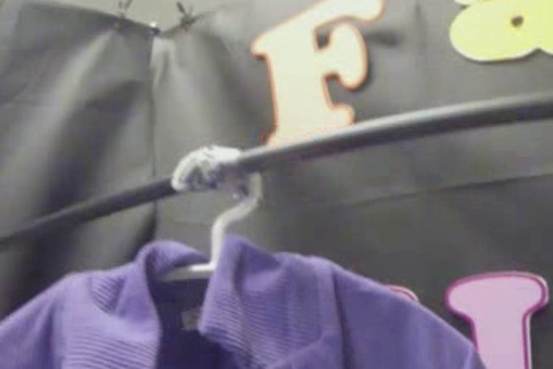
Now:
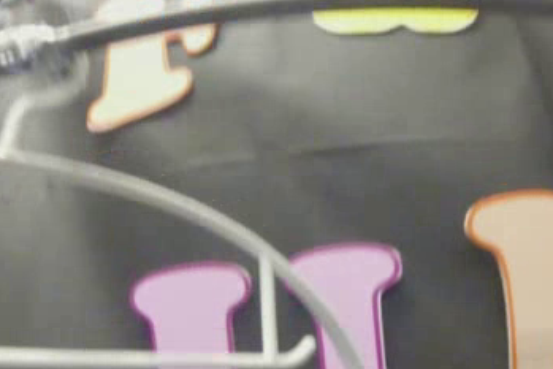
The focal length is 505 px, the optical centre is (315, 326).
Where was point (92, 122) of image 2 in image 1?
[271, 155]
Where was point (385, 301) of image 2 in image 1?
[534, 323]
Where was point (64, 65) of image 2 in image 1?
[236, 181]
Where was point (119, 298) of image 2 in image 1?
hidden
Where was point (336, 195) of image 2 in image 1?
[492, 226]
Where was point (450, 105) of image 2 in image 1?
out of view
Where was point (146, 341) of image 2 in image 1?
hidden
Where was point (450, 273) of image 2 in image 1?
out of view
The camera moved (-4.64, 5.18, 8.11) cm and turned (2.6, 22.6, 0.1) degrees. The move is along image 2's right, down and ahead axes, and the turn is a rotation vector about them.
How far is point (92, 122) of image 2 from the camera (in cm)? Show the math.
Match in image 1: (271, 155)
Lens distortion: too large to triangulate
Depth by eye: about 59.7 cm
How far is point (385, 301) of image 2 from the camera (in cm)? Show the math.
Match in image 1: (534, 323)
Lens distortion: too large to triangulate
Depth by eye: about 50.1 cm
